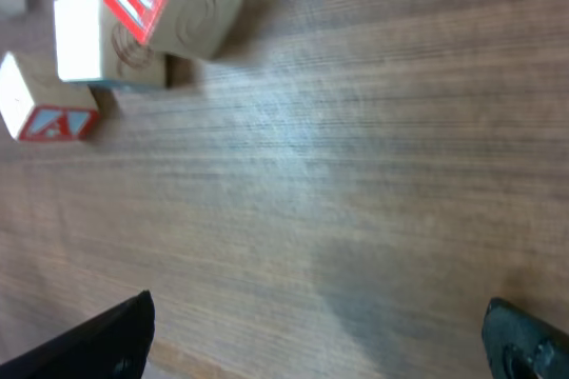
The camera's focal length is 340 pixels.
side shift to align with the pale whitish block at pixel (105, 59): Left by 8 cm
the red-and-white block at pixel (46, 106) left/right of gripper: Left
the red-and-white block at pixel (46, 106) distance from lens: 16 cm
the pale whitish block at pixel (105, 59) z distance from camera: 13 cm
